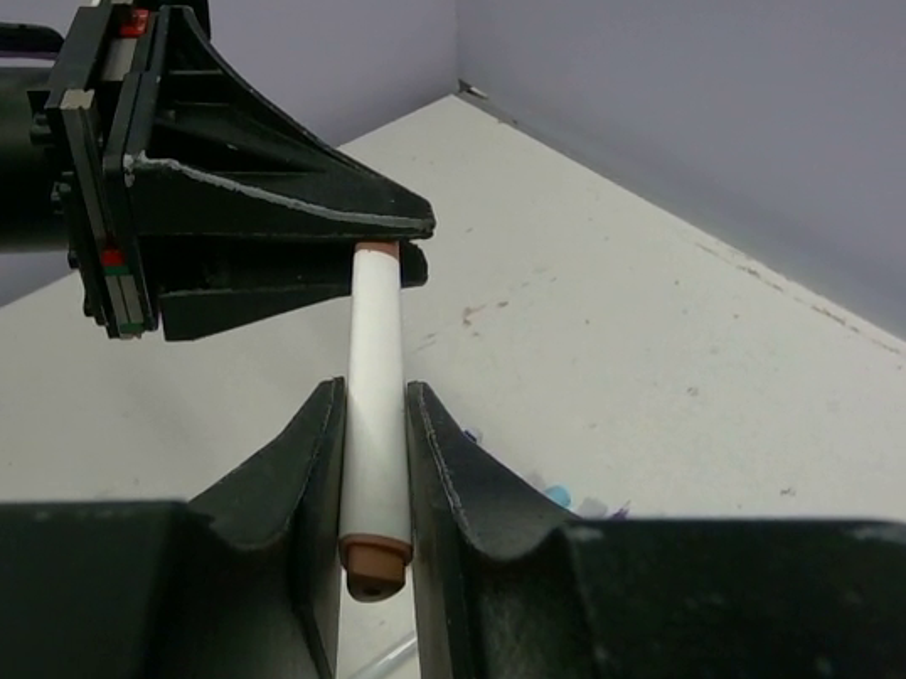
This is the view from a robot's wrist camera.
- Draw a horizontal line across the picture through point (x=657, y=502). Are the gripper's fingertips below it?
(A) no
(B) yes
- (A) no
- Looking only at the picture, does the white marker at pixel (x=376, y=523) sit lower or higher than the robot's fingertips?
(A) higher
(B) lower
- (B) lower
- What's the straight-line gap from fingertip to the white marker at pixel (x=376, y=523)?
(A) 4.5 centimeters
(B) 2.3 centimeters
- (A) 4.5 centimeters
